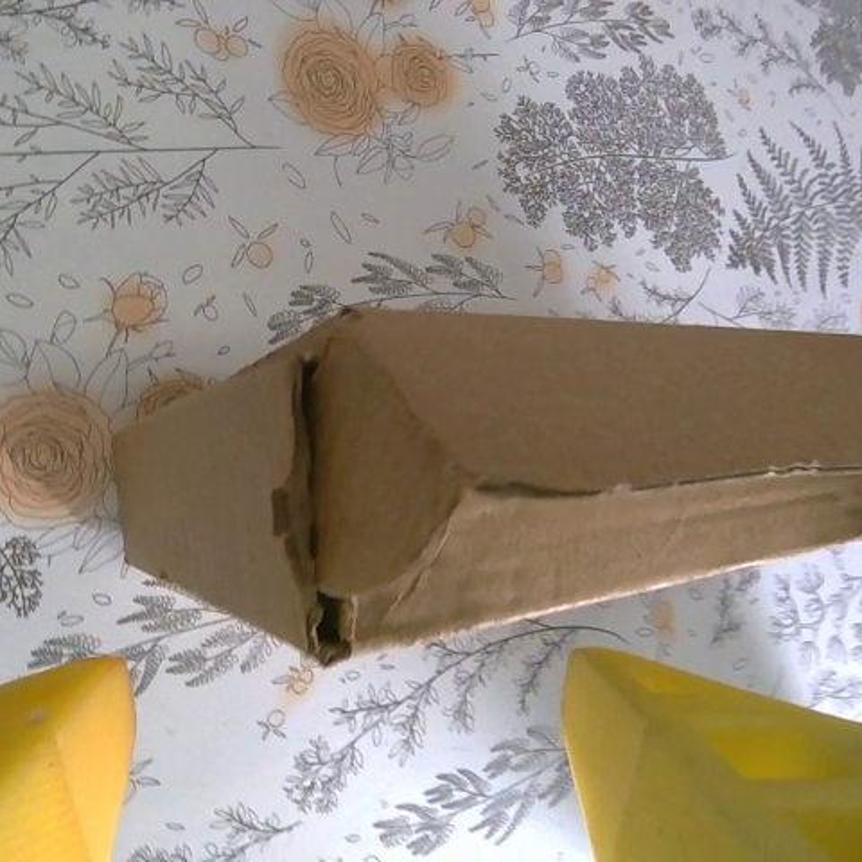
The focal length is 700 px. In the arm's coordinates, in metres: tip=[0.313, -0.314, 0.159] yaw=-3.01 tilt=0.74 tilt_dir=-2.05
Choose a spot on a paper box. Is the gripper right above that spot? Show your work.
Paper box: at (564, 449)
Spot straight below the gripper: (140, 599)
Gap right in the image ≈ 0.011 m
Gap up in the image ≈ 0.030 m
Image right, in the arm's axes = (cos(yaw), sin(yaw)) = (cos(-3.01), sin(-3.01)) = (-0.991, -0.131)
Image up, in the arm's axes = (-sin(yaw), cos(yaw)) = (0.131, -0.991)
Move = gap right × image right + gap up × image up = 0.011 × (-0.991, -0.131) + 0.030 × (0.131, -0.991) = (-0.007, -0.031) m
Target = tip + move = (0.313, -0.314) + (-0.007, -0.031) = (0.306, -0.345) m
Distance to move = √((-0.007)² + (-0.031)²) = 0.032 m
Lined up (within 0.02 m)? 0.032 ≥ 0.02, so no
